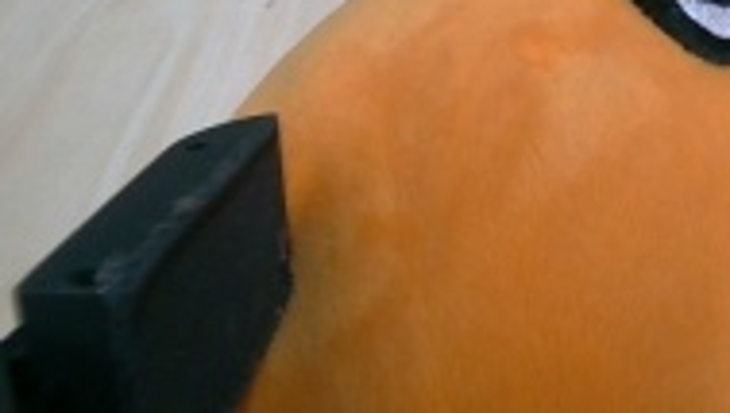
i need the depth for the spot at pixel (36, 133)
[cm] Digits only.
23.9
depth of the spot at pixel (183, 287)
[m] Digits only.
0.077
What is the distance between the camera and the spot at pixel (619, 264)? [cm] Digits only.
9.2
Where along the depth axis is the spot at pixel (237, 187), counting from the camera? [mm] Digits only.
88
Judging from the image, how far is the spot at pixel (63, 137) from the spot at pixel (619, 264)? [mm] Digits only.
181
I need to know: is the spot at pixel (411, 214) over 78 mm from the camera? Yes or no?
yes
